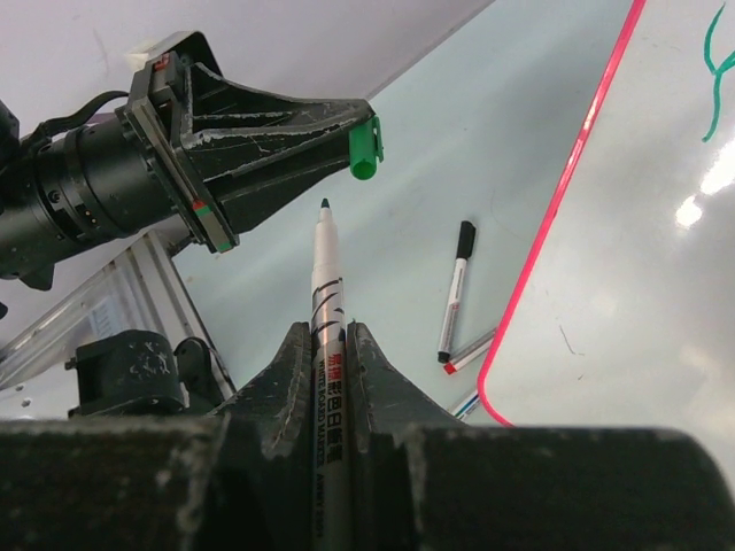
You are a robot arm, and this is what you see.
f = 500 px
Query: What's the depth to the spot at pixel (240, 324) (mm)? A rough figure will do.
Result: 526 millimeters
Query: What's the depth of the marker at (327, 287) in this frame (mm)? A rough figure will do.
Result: 146 millimeters
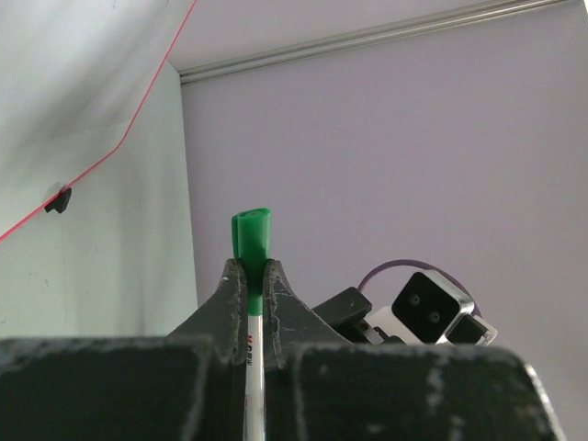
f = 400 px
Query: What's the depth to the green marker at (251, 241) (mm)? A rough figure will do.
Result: 137 millimeters
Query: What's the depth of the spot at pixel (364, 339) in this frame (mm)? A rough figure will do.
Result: 282 millimeters
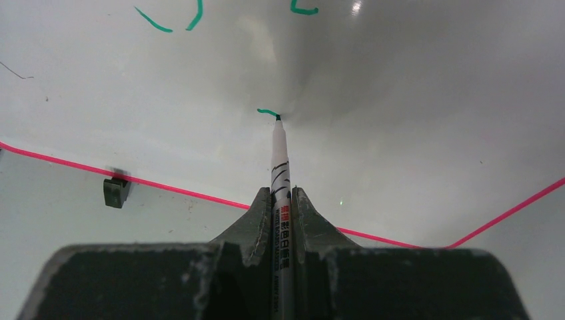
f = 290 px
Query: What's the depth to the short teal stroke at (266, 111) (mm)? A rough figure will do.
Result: 179 millimeters
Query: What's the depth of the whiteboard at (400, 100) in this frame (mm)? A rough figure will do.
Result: 169 millimeters
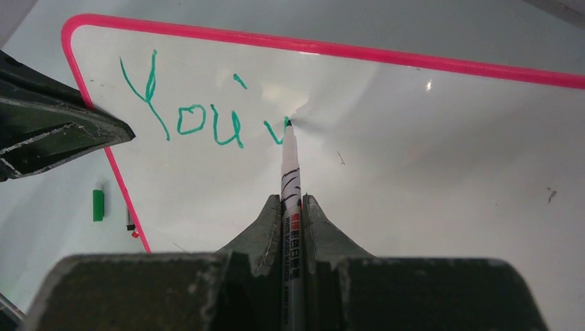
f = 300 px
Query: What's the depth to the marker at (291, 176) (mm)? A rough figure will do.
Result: 143 millimeters
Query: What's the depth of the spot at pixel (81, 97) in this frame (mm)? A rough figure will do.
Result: 213 millimeters
